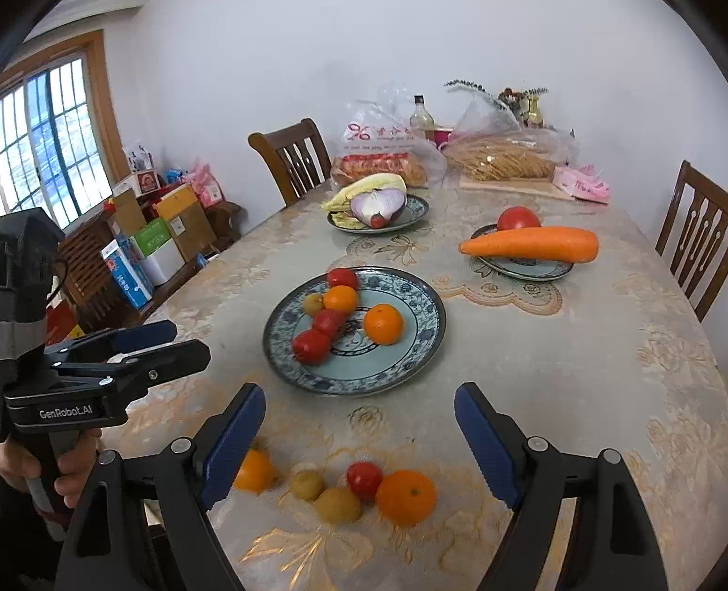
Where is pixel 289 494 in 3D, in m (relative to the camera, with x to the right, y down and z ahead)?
(-0.052, 0.138, 0.161)

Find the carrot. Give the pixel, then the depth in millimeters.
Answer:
[529, 244], 291 millimeters

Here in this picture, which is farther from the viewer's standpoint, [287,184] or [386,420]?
[287,184]

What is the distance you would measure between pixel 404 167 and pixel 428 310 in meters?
0.419

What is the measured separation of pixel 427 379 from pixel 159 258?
1.667m

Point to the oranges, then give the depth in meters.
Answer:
(382, 323), 0.241 meters

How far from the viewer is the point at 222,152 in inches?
56.58

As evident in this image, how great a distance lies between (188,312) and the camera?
0.358 meters

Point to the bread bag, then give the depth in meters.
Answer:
(384, 134), 0.628 meters

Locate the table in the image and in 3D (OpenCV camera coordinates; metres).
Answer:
[594,369], at (0.212, 0.065, 0.195)

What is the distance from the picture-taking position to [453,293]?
30.9 centimetres

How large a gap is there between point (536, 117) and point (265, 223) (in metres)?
1.005

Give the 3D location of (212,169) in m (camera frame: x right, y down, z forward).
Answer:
(-0.960, -0.817, 1.530)

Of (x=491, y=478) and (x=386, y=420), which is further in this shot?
(x=386, y=420)

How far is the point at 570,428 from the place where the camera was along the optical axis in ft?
0.530

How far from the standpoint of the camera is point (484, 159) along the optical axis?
581 millimetres

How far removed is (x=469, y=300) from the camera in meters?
0.296

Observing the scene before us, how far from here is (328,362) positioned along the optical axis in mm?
249

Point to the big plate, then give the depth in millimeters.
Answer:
[416,293], 297 millimeters

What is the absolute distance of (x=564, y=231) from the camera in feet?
0.911

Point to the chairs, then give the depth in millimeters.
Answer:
(290, 153), 896 millimeters

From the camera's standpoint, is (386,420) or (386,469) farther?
(386,420)

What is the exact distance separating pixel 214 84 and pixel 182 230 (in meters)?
0.912
